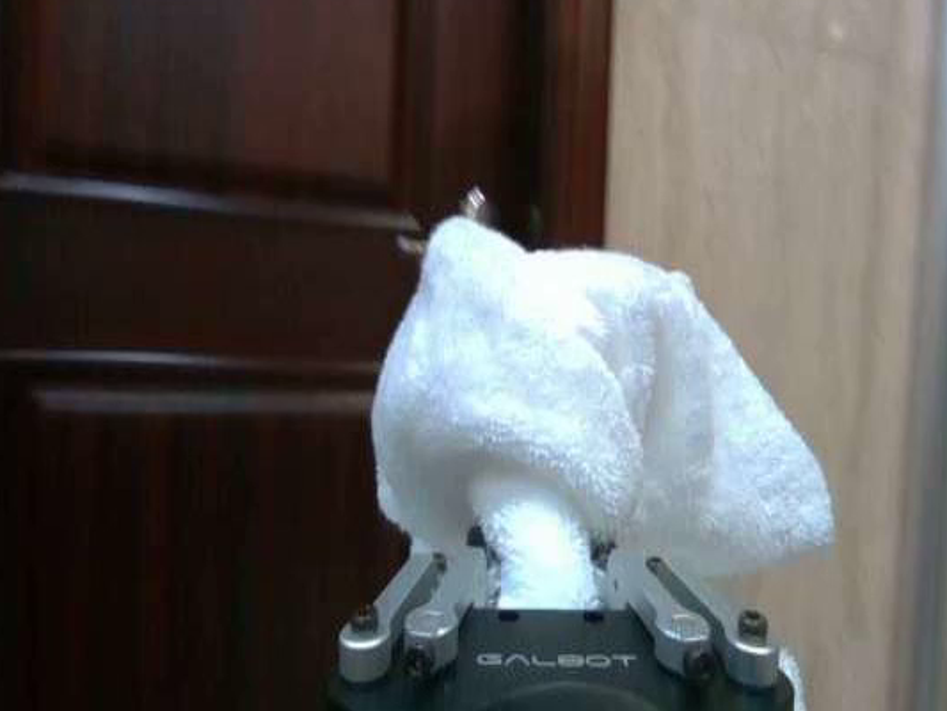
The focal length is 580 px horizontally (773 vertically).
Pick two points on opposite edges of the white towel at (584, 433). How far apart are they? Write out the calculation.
Actual size: about 17.6 cm
Opposite edges: (379, 387), (824, 488)
Size in pixels = sqrt((824 - 379)^2 + (488 - 387)^2) = 456 px
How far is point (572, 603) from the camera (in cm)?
17.1
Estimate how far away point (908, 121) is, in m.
0.823
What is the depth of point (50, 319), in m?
0.635
